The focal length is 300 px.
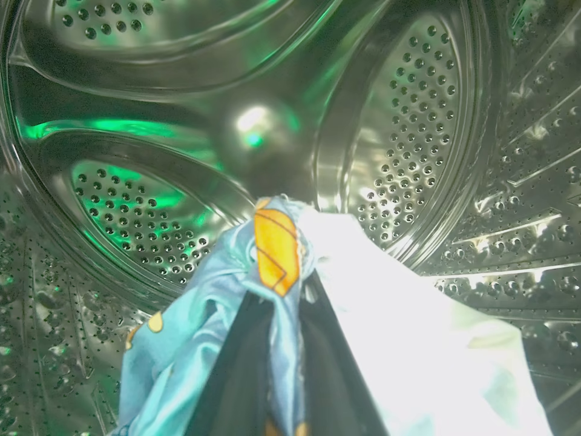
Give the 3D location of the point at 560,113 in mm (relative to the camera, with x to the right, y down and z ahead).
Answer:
(234, -91, 246)

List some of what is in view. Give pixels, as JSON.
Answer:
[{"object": "light-blue printed clothes", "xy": [270, 255]}]

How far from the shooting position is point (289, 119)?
12.14 inches

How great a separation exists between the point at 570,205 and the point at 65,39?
48.5 cm

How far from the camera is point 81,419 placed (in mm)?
249

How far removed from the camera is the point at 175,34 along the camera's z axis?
27.5cm

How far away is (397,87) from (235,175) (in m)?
0.20

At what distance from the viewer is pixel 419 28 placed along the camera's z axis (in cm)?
30.2

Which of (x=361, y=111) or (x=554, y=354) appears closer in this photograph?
(x=554, y=354)

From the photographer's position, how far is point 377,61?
30.5 cm

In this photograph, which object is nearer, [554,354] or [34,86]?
[554,354]

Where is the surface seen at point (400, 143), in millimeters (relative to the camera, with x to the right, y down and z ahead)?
(132, -90, 355)

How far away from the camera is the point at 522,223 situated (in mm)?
288

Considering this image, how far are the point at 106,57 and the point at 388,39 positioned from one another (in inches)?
11.18

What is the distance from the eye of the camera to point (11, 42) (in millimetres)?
264

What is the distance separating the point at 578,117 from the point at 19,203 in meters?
0.54

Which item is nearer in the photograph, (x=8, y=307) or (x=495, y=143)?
(x=8, y=307)

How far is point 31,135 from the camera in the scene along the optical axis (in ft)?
1.00
